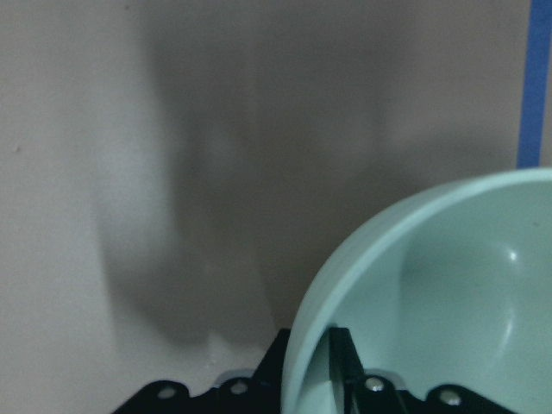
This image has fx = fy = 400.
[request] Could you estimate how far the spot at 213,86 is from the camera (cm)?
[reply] 13.5 cm.
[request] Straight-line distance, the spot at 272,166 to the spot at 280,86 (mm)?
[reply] ~28 mm
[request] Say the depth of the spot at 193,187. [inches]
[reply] About 5.5 in from the camera.
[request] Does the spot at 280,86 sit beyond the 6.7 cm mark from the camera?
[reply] Yes
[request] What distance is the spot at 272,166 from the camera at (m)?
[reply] Depth: 0.143 m.
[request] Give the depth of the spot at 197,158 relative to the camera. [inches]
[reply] 5.5 in or so.
